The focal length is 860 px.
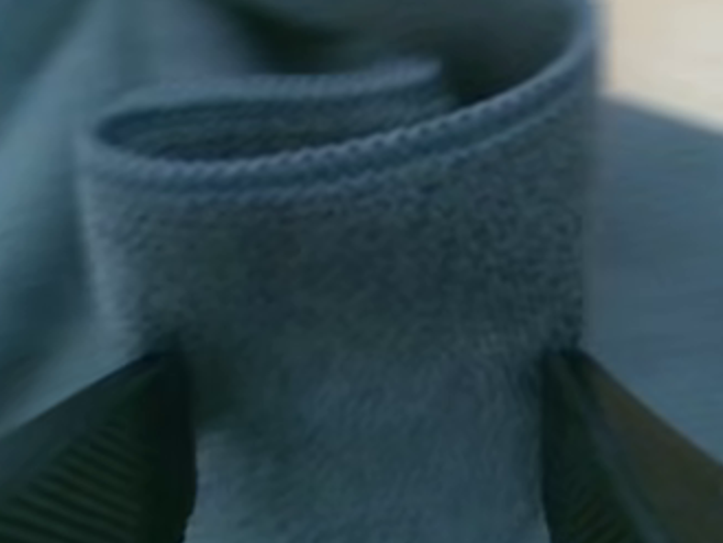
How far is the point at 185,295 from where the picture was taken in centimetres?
12.0

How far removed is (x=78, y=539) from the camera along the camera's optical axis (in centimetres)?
9.7

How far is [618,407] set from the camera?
9.9cm

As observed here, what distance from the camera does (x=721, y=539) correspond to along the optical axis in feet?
0.218

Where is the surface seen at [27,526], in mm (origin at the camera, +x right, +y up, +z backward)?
(-31, -24, -87)

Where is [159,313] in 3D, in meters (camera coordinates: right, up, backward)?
(-0.027, -0.005, -0.122)

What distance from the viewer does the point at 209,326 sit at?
0.403ft

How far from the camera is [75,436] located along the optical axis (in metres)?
0.097

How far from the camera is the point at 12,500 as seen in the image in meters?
0.085

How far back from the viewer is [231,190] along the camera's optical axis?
110mm

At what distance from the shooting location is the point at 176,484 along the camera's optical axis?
4.97 inches

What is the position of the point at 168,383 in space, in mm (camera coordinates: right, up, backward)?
(-26, -15, -121)
